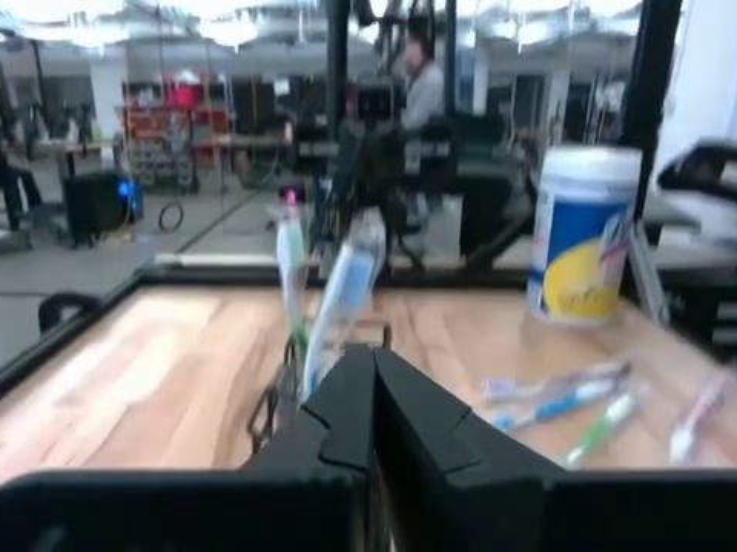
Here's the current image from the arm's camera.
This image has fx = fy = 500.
> What's the camera's distance to the spot at [23, 72] (millimetres)? A rough figure will do.
3948 mm
> Is the gap between the camera and the spot at [37, 114] smaller than 2000 mm?
no
> what is distance of the spot at [95, 454] to the camera
Answer in millimetres. A rough figure will do.
393 mm
> Looking at this photo, what's the depth of the spot at [398, 471] (millimetres)? A rough figure will do.
80 mm
> The spot at [476, 410] further away than the spot at [177, 89]?
no
> Where along the depth axis is the spot at [23, 374], counting from the camera (millimetres)? A rough figure will do.
490 mm
> I need the actual distance from the spot at [23, 72] to the spot at [23, 374], not the on-screen one. Answer in millimetres. A rough figure will do.
4675 mm
